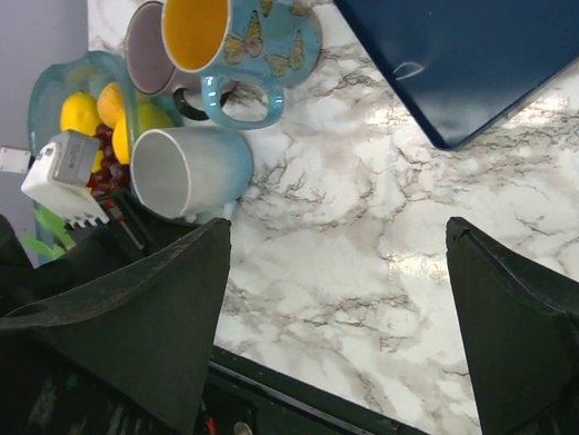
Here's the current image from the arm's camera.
If a person has spotted the butterfly mug at <258, 36>, is looking leftward in the picture the right advice for finding the mauve-grey mug at <142, 48>? Answer: Yes.
Someone named the side of the butterfly mug at <258, 36> that the mauve-grey mug at <142, 48> is on and got it wrong. Which side did they name, right or left? Answer: Right.
